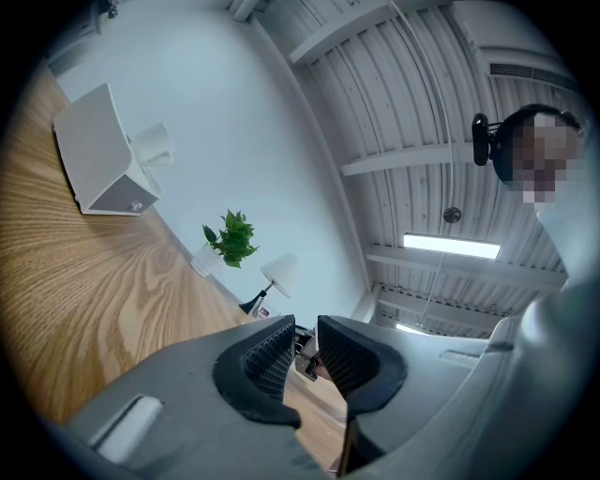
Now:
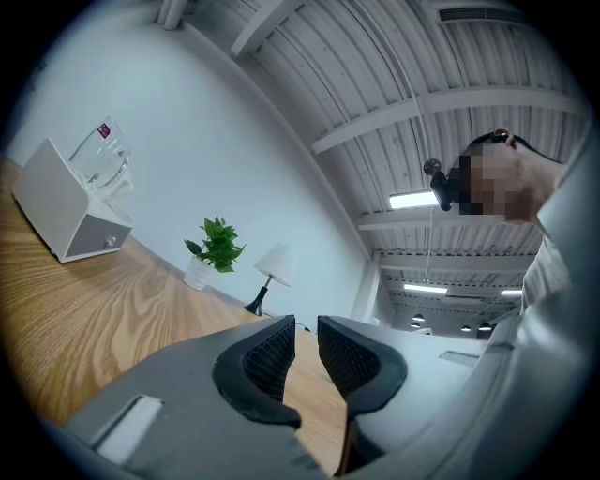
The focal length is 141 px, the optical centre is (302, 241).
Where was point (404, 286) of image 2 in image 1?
[396, 325]
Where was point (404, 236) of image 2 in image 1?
[409, 276]
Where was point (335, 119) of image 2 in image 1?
[370, 147]
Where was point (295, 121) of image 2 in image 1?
[332, 140]
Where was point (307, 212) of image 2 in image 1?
[322, 229]
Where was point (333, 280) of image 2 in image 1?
[328, 302]
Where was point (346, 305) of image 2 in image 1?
hidden
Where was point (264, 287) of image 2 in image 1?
[264, 291]
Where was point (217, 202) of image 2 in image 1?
[242, 201]
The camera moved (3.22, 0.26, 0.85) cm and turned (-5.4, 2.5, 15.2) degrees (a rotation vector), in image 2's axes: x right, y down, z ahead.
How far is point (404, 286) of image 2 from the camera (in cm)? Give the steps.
Match in image 1: (396, 325)
Lens distortion: too large to triangulate
Depth by eye: about 325.9 cm
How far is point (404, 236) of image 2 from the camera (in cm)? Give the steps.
Match in image 1: (409, 276)
Lens distortion: too large to triangulate
Depth by eye: about 259.7 cm
